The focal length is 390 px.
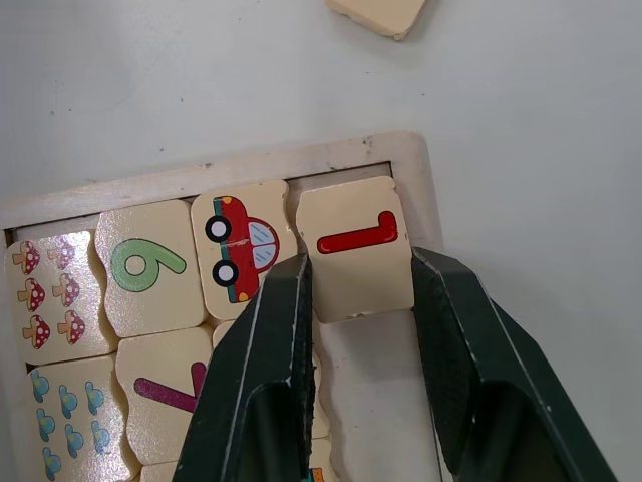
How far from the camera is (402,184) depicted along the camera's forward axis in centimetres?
10.8

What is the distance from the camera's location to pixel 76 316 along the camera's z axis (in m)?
0.110

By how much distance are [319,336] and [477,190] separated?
6.0 cm

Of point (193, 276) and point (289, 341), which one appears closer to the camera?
point (289, 341)

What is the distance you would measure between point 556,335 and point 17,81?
17.0 centimetres

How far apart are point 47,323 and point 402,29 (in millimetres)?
127

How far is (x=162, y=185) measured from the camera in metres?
0.111

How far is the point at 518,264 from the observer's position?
0.109 m

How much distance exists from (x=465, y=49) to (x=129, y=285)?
0.114 metres

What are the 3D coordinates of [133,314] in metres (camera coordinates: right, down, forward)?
(-0.051, 0.021, 0.109)

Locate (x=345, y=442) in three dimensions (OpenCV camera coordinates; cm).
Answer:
(0.7, 5.6, 10.9)

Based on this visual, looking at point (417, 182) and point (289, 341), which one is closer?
point (289, 341)

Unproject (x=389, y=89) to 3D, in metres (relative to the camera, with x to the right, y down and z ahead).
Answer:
(0.019, -0.042, 0.110)

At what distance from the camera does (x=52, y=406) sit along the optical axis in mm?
111

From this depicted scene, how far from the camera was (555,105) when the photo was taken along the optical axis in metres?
0.108

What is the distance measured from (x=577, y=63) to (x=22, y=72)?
15.8cm

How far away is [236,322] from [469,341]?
4.0 cm

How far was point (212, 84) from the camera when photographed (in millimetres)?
112

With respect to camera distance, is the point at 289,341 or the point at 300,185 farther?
the point at 300,185

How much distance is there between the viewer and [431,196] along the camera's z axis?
4.28 inches

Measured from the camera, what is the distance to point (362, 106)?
11.0cm
